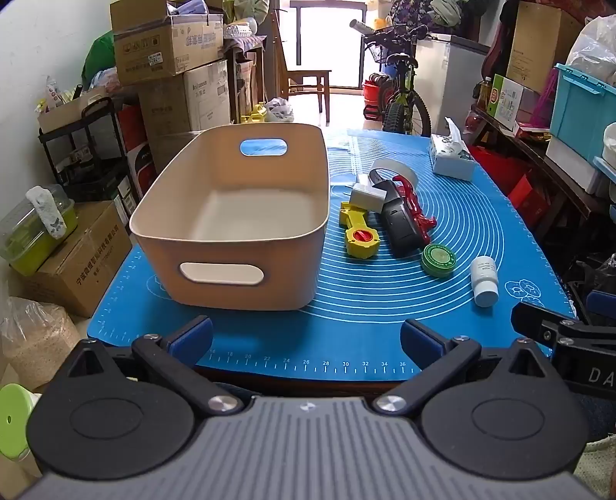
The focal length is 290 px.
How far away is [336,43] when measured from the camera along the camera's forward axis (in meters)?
2.604

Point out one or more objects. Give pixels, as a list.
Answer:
- beige bin (230, 269)

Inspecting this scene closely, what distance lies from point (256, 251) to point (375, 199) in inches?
9.30

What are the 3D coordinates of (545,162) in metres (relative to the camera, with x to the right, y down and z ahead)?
(0.816, -0.310, 0.703)

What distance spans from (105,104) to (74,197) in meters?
0.424

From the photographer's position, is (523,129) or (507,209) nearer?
(507,209)

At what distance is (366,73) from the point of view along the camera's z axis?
2.786 m

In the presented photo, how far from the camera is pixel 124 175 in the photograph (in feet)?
3.354

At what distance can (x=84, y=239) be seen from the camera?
29.68 inches

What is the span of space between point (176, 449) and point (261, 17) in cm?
219.5

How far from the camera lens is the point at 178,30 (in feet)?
2.275

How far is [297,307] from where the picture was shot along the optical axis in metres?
0.308

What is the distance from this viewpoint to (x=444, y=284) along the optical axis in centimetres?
34.5

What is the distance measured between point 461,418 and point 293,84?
2.572 meters

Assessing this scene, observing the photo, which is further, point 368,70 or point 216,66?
point 368,70

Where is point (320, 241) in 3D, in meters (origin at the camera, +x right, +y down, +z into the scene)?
(0.010, -0.009, 0.246)

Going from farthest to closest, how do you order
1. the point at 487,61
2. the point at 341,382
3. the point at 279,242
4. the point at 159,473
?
the point at 487,61, the point at 341,382, the point at 279,242, the point at 159,473

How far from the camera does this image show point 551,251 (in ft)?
2.464
